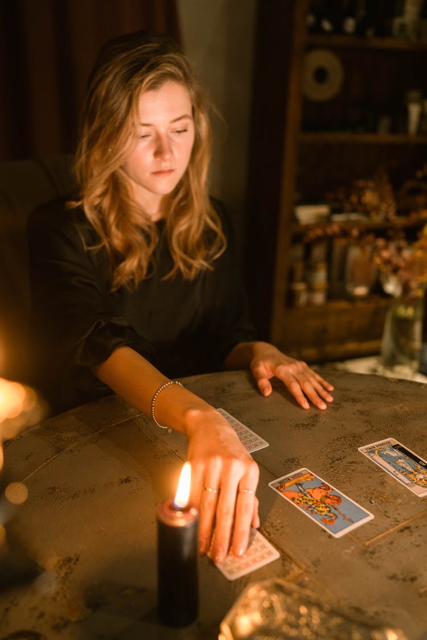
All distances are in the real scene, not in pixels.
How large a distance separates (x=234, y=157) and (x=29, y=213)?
169 cm

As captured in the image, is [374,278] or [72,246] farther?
[374,278]

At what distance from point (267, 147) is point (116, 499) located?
234 cm

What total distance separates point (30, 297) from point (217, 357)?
2.08ft

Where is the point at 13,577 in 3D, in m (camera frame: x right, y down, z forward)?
(-0.27, 0.35, 0.70)

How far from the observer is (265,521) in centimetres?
82

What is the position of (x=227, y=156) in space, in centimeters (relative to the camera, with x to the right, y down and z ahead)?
(8, -96, 307)

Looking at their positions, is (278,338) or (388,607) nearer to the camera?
(388,607)

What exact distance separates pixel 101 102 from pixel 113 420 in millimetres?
819

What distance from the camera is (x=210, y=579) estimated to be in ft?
2.35

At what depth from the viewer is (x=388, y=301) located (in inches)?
124

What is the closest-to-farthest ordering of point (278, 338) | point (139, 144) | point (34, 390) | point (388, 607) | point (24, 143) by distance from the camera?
1. point (388, 607)
2. point (139, 144)
3. point (34, 390)
4. point (24, 143)
5. point (278, 338)

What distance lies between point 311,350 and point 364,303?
422mm

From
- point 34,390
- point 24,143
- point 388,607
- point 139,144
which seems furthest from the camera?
point 24,143

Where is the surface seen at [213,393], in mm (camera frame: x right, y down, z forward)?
(-1, 167, 1198)

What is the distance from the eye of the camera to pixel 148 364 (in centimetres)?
112

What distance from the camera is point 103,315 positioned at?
1221 mm

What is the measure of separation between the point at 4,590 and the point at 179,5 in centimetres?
283

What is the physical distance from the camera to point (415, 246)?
8.04 ft

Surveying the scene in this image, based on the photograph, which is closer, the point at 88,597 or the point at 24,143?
the point at 88,597

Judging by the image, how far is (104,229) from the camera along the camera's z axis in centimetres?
151

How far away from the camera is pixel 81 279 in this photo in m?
1.35

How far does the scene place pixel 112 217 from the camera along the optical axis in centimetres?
150
